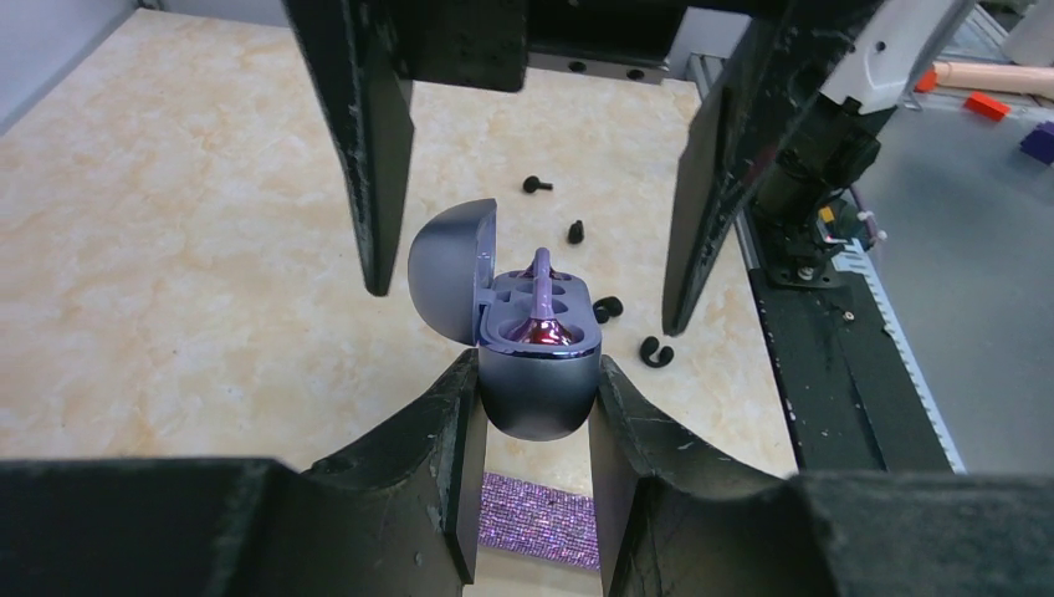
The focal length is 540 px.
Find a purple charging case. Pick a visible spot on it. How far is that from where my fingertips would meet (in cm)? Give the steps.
Where the fingertips would meet: pixel (535, 368), depth ≈ 14.9 cm
Purple charging case: pixel (540, 378), depth ≈ 10.9 cm
Ahead = object depth - fingertip depth = 10.9 - 14.9 = -4.0 cm
Right of the fingertips ≈ 0.1 cm
Down from the fingertips ≈ -0.3 cm
Straight-line distance = √(ahead² + right² + down²) = √((-4.0)² + 0.1² + (-0.3)²) = 4.0 cm
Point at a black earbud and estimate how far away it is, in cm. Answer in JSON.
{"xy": [649, 345], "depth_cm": 42.7}
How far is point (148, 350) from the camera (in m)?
0.38
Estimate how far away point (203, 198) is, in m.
0.48
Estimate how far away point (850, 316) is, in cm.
47.6
